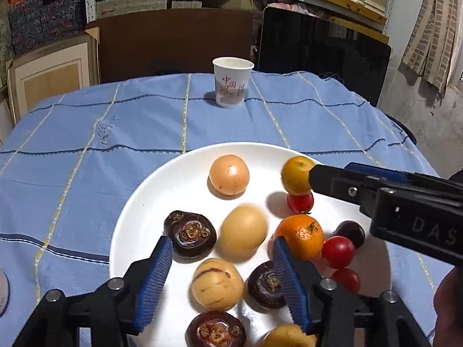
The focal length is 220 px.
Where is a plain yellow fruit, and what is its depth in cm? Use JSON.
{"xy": [243, 233], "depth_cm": 17.1}
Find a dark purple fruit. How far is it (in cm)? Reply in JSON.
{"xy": [190, 234], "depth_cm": 18.1}
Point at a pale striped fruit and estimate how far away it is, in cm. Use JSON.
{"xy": [217, 284], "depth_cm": 14.4}
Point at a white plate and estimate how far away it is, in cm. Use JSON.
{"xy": [152, 201], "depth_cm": 20.5}
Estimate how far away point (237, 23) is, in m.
0.956
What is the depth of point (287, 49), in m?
1.015
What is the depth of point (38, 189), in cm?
22.9
